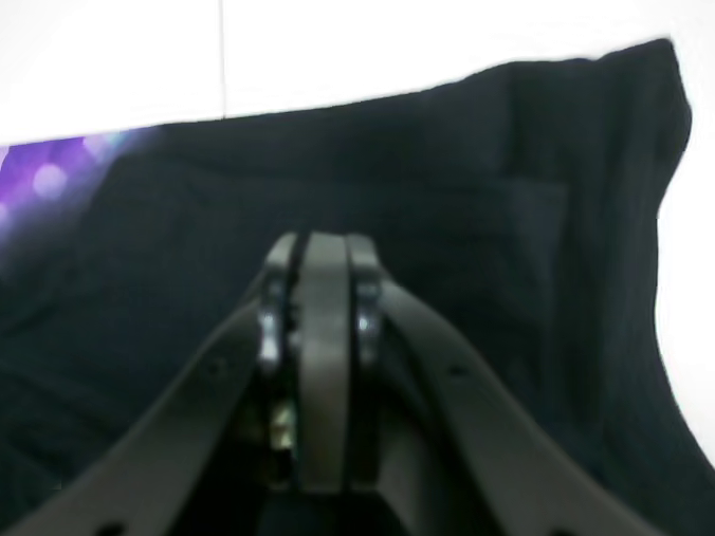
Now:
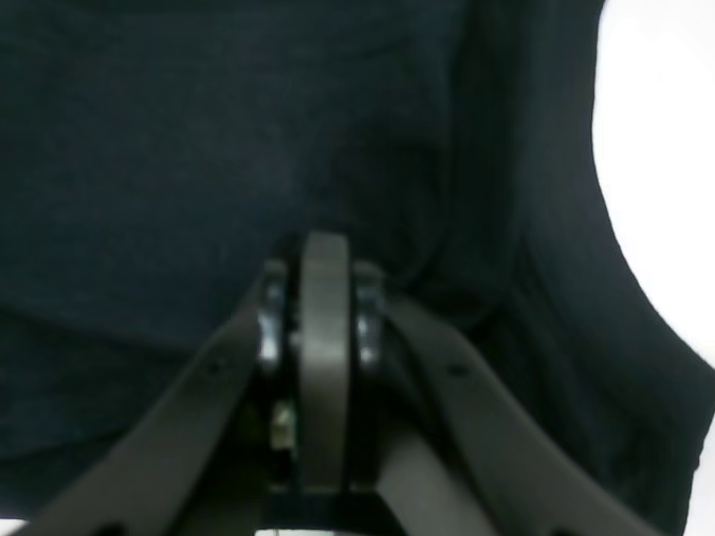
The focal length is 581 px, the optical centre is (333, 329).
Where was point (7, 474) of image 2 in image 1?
out of view
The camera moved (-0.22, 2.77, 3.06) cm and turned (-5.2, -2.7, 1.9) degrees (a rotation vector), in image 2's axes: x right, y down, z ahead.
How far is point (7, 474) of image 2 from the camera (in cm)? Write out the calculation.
Same point in image 1: out of view, so can't triangulate
Depth by eye ≈ 19.3 cm
